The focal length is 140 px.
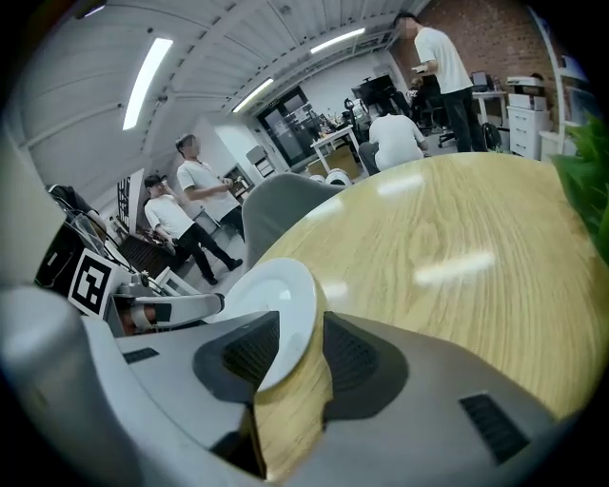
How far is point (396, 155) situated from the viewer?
1.034 m

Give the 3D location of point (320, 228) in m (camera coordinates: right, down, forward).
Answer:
(0.026, -0.020, 0.209)

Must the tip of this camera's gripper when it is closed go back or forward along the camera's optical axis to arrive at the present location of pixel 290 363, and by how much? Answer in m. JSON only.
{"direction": "back", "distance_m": 0.020}

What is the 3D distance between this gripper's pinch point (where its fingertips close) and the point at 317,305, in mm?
27

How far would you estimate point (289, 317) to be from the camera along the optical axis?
0.401 feet

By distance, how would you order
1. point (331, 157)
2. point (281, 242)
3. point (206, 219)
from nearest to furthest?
point (281, 242), point (331, 157), point (206, 219)

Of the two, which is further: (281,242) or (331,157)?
(331,157)

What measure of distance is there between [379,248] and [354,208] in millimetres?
88

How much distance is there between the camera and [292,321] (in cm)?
11.7

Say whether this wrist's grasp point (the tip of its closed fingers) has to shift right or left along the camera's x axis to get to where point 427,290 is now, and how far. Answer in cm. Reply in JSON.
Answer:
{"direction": "right", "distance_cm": 9.6}

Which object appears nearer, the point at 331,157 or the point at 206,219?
the point at 331,157

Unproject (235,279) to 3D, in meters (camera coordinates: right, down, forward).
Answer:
(-0.952, 0.526, 1.918)

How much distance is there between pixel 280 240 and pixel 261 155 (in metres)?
3.491

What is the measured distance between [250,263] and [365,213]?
15.83 inches

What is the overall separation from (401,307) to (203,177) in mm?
1694

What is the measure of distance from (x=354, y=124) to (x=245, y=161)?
2.688m

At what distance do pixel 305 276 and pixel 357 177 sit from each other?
7.715ft

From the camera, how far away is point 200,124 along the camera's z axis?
241.9cm

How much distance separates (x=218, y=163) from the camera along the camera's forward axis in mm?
3068

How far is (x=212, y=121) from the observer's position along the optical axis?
252.0 centimetres

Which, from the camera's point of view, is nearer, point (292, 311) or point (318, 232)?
point (292, 311)

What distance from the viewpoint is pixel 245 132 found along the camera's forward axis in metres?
3.502

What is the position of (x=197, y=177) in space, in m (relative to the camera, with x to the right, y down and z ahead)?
(-1.033, -0.644, 1.166)

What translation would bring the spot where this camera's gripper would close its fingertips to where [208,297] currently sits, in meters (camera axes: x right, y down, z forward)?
(-0.097, 0.008, 0.033)

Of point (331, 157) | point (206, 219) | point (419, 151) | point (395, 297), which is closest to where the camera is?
point (395, 297)

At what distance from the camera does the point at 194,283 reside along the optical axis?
8.324ft

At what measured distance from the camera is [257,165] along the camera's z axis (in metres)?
3.128
